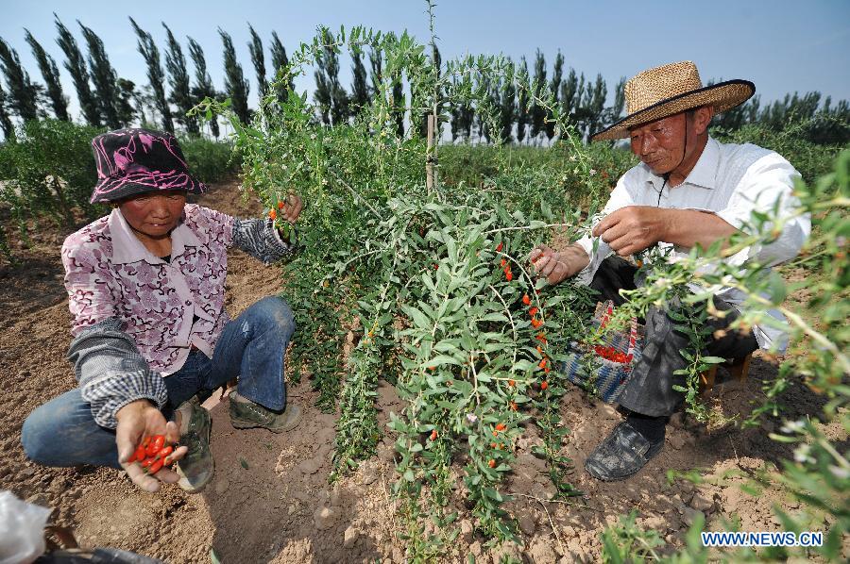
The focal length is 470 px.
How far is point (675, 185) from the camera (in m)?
1.248
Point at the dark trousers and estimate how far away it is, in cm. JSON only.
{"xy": [664, 345], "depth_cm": 108.0}
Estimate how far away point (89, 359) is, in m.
0.862
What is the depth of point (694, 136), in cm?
116.1
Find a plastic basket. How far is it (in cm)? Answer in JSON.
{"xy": [604, 357], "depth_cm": 137.0}
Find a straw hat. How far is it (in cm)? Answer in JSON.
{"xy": [673, 96], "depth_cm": 106.9}
